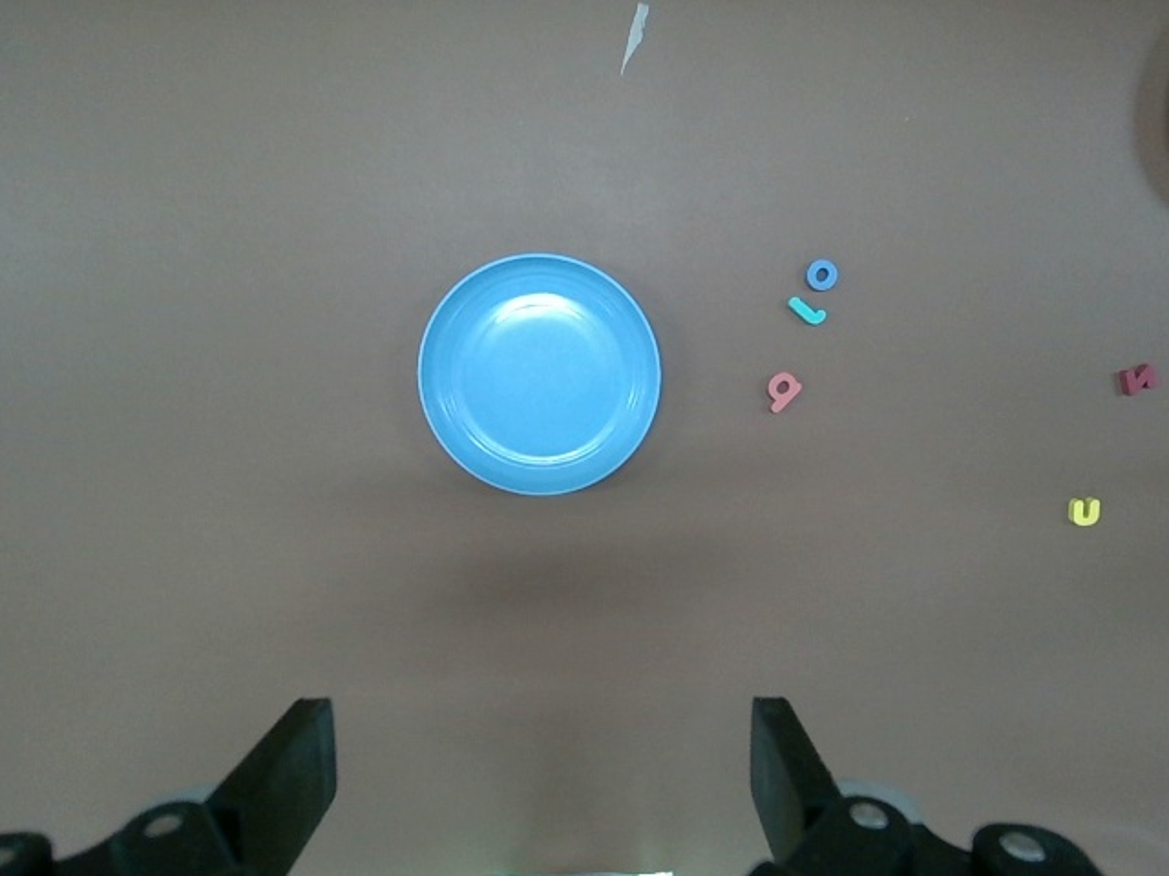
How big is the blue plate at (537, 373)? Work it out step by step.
Physical size ≈ 20.0 cm
Edges: (417, 375), (662, 375)
Size in the image = 662 − 417 = 245 px
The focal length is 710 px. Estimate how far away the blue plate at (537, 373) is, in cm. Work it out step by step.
Distance from the camera = focal length × physical size ÷ size in the image = 710 × 20.0 ÷ 245 = 58.0 cm
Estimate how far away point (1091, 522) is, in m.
0.634
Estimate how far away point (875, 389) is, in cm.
61.0
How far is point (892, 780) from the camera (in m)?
0.680
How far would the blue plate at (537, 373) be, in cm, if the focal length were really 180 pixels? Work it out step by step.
Distance from the camera = focal length × physical size ÷ size in the image = 180 × 20.0 ÷ 245 = 14.7 cm
